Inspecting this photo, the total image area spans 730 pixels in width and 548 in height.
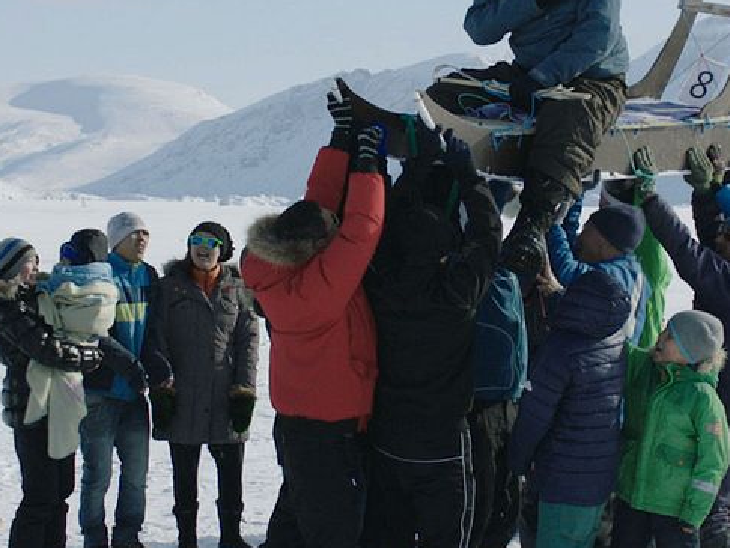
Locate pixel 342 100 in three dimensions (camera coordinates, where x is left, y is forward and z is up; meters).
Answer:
(0.09, 5.41, 0.71)

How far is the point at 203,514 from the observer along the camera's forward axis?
8.16m

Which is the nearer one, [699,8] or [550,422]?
[550,422]

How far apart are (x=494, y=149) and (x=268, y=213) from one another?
974mm

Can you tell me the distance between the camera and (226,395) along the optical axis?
715 centimetres

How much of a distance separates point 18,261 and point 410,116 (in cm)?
254

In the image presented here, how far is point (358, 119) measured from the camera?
17.2ft

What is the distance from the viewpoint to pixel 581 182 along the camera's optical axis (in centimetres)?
533

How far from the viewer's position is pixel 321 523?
5181 millimetres

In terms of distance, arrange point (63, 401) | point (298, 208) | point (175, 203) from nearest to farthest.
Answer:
point (298, 208), point (63, 401), point (175, 203)

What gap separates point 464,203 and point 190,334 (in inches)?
95.4

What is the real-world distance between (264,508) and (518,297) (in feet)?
11.3

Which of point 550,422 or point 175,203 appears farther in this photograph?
point 175,203

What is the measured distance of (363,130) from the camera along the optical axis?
518 centimetres

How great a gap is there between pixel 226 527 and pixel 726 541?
2814mm

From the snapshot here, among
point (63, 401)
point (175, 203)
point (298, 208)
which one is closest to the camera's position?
point (298, 208)

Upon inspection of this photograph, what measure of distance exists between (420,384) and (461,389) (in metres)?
0.17

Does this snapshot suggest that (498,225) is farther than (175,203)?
No

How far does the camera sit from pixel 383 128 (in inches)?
205

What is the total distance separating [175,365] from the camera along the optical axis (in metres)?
7.13

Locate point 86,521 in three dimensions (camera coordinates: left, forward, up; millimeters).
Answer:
(1430, 6993, -1276)

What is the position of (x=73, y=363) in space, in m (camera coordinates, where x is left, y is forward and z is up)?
(1.42, 6.62, -0.44)

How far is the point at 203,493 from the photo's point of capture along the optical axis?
8.70m
